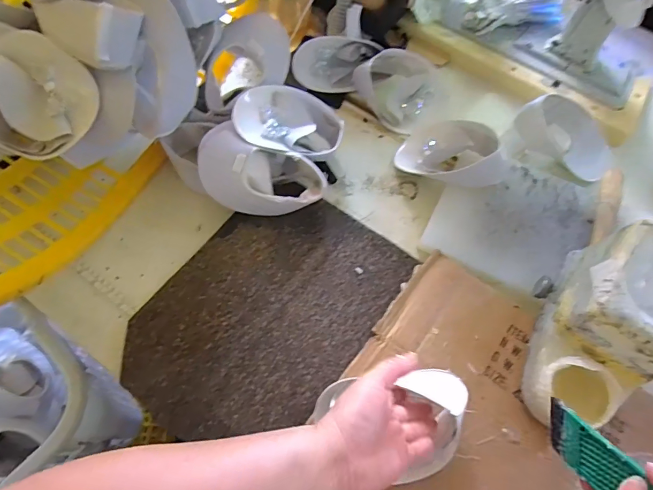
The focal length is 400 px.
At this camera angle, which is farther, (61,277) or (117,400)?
(117,400)

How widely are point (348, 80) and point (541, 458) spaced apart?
600mm

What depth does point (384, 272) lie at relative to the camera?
1.740 feet

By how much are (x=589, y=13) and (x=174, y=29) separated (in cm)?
67.0

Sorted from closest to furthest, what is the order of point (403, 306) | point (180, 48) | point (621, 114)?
1. point (180, 48)
2. point (403, 306)
3. point (621, 114)

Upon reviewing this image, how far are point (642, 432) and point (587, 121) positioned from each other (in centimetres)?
45.3

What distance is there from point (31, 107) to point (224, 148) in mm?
210

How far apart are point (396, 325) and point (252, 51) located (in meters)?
0.452

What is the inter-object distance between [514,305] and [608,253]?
0.126 metres

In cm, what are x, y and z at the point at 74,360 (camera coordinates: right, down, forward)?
(-33.3, 15.2, 53.0)

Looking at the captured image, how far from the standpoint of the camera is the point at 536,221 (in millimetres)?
559

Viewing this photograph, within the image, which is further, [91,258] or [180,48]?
[91,258]

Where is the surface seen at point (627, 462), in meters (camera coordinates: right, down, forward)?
(0.223, 0.162, 0.298)

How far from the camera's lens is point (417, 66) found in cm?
64.9

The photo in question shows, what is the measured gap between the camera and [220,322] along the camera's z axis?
49.6cm

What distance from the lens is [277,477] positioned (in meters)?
0.274

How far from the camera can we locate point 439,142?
0.608m

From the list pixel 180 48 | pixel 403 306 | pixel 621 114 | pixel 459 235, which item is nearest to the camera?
pixel 180 48

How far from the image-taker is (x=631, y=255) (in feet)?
1.259

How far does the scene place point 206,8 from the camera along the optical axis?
515 mm

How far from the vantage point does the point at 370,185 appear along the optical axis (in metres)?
0.613

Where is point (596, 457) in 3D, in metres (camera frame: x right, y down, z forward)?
(0.214, 0.168, 0.318)

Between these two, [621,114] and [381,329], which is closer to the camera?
[381,329]
